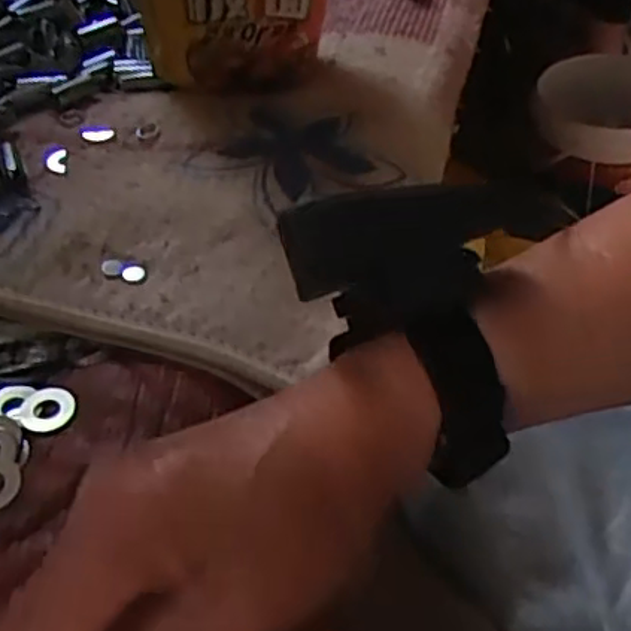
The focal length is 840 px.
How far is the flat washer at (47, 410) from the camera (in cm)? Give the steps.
Opposite edges: (19, 412), (76, 411)
True size ≈ 2.4 cm
Apparent size = sqrt((76 - 19)^2 + (412 - 411)^2) = 57 px
Distance from the camera = focal length * true size / apparent size = 840 * 2.4 / 57 = 35.4 cm
